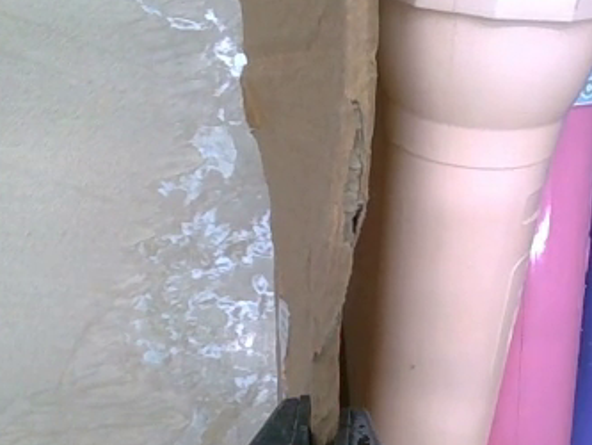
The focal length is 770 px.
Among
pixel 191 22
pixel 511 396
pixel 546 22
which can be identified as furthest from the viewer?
pixel 191 22

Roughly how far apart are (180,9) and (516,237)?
7.13 inches

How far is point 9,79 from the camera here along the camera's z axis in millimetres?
311

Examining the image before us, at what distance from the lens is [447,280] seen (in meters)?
0.158

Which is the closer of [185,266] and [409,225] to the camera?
[409,225]

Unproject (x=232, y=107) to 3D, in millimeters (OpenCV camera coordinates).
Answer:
(-23, -43, 299)

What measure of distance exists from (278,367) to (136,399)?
6.5cm

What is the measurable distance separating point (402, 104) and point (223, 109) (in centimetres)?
16.0

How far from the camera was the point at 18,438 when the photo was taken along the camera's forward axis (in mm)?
342

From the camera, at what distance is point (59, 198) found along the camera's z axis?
1.041 ft

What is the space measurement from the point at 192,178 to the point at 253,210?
0.027 metres

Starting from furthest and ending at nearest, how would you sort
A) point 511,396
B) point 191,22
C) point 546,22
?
point 191,22 → point 511,396 → point 546,22

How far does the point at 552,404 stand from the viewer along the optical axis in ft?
0.667

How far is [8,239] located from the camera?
1.064ft

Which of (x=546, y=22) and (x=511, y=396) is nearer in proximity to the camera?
(x=546, y=22)

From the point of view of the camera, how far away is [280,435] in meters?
0.115

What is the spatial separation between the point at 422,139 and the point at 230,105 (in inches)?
6.29

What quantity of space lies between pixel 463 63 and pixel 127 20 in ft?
0.622

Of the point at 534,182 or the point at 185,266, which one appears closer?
the point at 534,182

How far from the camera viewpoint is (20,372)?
33.6 cm

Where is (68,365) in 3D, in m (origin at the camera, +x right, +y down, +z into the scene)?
(-0.096, 0.061, 0.332)

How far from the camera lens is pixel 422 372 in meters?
0.165

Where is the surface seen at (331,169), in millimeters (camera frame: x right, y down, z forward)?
(6, -8, 123)
